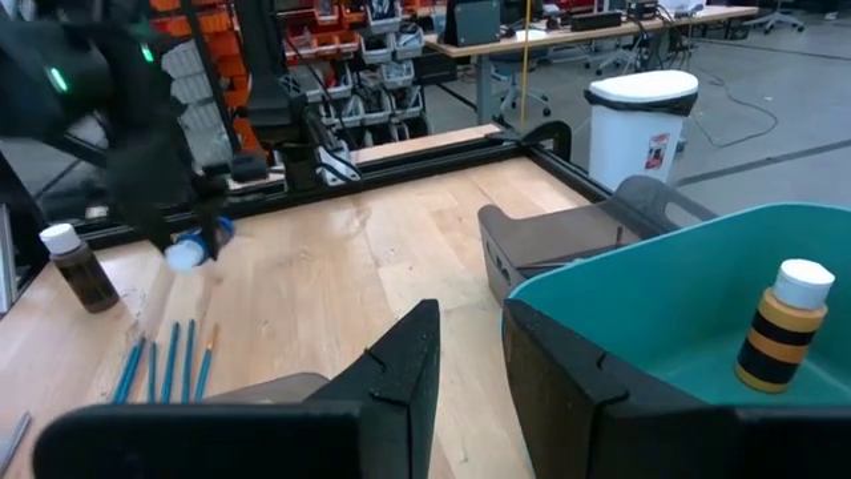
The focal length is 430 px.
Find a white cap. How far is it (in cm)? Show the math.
Position in the image: (805, 280)
Opposite edges: (796, 306), (811, 261)
Apparent size = √((811 − 796)² + (306 − 261)²) = 47 px
Physical size ≈ 3.1 cm
Depth = focal length × physical size ÷ apparent size = 430 × 3.1 ÷ 47 = 28.4 cm
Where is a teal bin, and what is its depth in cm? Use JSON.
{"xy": [657, 300], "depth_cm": 30.6}
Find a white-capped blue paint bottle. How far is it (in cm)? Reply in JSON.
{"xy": [188, 254], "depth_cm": 41.8}
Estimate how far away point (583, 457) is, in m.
0.063
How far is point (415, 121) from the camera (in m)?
2.339
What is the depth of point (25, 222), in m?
0.547
